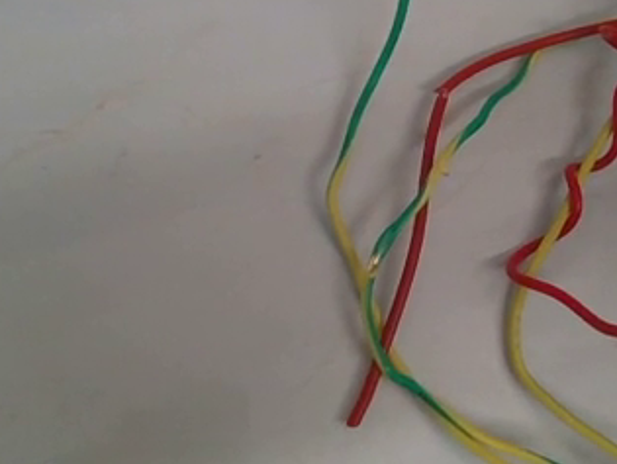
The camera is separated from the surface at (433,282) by 0.21 metres.
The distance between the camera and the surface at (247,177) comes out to 0.21 metres.
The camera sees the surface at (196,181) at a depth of 0.20 metres.
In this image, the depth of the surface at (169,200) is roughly 0.20 metres.
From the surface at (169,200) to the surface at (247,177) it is 0.02 metres.
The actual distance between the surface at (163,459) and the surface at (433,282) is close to 0.08 metres.
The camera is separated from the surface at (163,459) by 0.19 metres.
